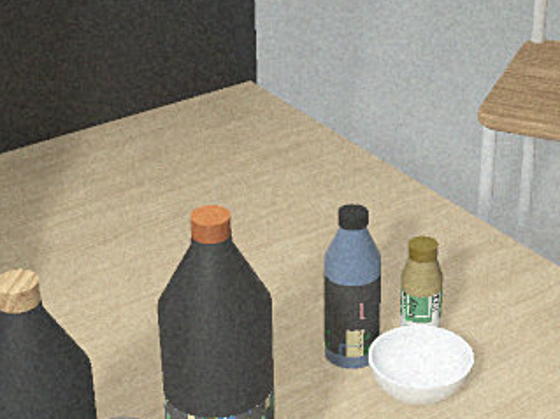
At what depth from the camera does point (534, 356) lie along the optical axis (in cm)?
134.7

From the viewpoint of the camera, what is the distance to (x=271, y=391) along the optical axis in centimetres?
106.1

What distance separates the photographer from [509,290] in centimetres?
145.4

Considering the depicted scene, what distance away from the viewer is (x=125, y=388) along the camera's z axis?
4.343 feet

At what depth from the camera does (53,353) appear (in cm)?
93.3

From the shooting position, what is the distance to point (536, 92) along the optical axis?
8.418 ft

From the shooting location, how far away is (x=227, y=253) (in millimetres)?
998
